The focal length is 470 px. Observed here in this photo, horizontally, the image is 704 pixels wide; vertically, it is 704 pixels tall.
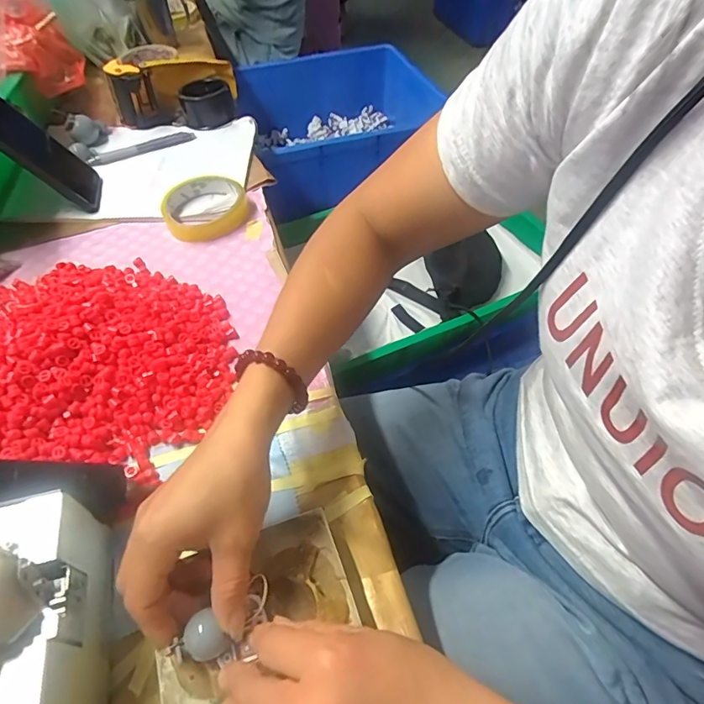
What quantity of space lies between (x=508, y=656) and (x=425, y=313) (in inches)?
24.03

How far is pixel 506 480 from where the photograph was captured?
41.0 cm

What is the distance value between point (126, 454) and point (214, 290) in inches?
7.33

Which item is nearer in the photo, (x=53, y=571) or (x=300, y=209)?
(x=53, y=571)

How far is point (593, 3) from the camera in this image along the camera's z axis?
0.20 meters

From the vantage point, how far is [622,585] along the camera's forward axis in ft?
1.04

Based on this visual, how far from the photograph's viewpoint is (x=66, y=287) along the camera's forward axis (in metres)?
0.44

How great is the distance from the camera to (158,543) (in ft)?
0.77

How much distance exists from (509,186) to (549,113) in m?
0.05

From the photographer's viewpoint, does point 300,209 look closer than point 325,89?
Yes

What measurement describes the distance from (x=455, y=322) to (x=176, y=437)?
505 millimetres

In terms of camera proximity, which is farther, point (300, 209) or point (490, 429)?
point (300, 209)

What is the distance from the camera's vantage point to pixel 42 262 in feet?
1.72

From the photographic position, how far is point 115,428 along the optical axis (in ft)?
1.23

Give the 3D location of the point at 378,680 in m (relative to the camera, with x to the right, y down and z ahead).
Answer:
(0.011, 0.143, 0.204)

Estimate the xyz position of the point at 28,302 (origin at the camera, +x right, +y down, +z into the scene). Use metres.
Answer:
(-0.293, -0.044, 0.426)

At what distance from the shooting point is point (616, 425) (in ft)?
0.76

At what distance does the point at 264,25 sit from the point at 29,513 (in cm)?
149.9

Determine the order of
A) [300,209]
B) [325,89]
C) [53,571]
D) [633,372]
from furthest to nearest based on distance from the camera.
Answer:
[325,89] > [300,209] > [53,571] > [633,372]

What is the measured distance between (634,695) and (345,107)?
1.44 meters

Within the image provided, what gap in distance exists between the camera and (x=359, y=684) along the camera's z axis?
20.2 cm

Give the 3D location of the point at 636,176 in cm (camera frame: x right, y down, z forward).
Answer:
(12.7, -7.8, 20.9)

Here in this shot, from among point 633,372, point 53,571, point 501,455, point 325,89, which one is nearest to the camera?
point 633,372
